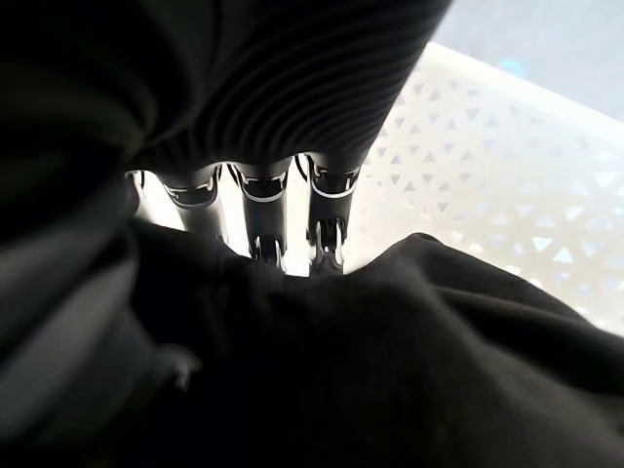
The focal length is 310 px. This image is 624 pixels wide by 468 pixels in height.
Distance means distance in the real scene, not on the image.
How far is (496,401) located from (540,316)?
3.7cm

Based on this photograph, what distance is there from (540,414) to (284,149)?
0.09m

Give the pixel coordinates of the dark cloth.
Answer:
(390, 370)

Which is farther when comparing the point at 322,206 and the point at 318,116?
the point at 322,206

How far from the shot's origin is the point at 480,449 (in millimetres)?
63

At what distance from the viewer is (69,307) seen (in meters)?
0.06

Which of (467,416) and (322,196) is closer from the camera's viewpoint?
(467,416)

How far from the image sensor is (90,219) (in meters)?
0.06

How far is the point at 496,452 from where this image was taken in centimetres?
6.2

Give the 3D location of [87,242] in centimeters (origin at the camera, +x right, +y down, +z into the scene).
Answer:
(-4.3, -0.2, 6.4)

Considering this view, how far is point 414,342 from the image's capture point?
0.08 m

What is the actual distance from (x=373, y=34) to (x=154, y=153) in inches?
2.06

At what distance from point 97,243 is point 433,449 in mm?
83

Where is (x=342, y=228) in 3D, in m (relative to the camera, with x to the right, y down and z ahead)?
(0.017, -0.008, 0.111)

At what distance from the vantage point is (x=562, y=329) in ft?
0.28

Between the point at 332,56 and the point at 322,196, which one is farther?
the point at 322,196

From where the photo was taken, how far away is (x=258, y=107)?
0.07 metres

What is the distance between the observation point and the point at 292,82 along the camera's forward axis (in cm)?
6.7

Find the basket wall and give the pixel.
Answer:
[487,175]
